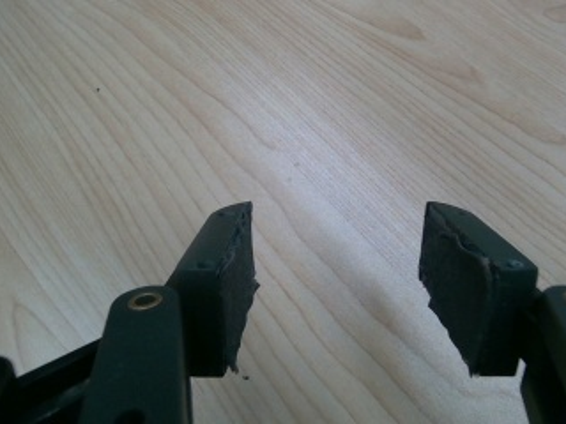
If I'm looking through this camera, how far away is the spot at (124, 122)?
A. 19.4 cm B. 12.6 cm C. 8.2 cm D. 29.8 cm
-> A
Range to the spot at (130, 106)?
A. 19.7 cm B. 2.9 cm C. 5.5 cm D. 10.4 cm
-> A
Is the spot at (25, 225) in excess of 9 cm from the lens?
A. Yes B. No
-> A
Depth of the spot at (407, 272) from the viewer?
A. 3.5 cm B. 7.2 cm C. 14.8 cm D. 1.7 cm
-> C
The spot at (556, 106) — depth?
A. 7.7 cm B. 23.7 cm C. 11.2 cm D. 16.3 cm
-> D
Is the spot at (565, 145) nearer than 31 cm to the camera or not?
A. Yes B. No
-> A
